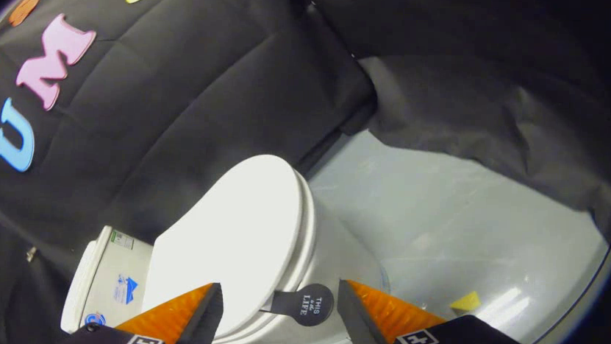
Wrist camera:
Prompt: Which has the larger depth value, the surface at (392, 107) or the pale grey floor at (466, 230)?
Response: the surface at (392, 107)

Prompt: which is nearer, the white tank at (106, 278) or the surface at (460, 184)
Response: the white tank at (106, 278)

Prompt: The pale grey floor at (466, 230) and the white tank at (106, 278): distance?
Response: 103.5 cm

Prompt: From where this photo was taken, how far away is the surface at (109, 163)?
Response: 68.2 cm

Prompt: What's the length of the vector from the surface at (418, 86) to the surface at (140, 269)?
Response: 115.0 cm

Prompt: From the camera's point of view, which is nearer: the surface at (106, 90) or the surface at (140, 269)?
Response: the surface at (140, 269)

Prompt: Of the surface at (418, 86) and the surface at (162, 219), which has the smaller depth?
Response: the surface at (418, 86)

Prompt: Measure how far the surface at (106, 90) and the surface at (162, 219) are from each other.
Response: 69.6 cm

